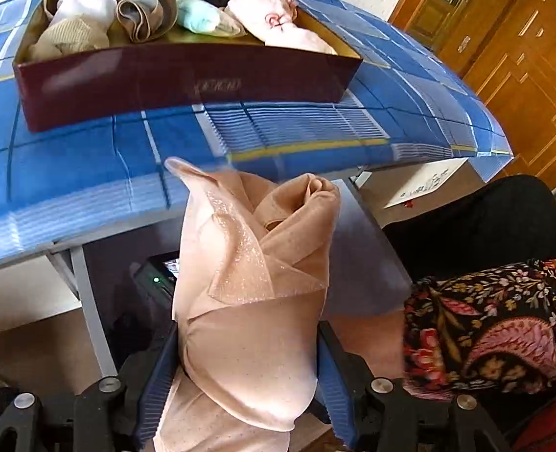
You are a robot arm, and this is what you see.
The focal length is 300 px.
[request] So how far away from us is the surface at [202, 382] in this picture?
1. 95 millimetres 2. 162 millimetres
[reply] 1
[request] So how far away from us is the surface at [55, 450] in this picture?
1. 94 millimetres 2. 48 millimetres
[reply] 2
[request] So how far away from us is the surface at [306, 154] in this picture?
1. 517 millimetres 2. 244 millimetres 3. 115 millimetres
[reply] 2
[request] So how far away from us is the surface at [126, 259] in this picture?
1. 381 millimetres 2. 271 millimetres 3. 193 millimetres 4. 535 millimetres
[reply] 1
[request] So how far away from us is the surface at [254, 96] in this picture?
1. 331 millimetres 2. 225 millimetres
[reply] 2
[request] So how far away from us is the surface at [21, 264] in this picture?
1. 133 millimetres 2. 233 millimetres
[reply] 2
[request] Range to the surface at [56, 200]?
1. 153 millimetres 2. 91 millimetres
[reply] 1
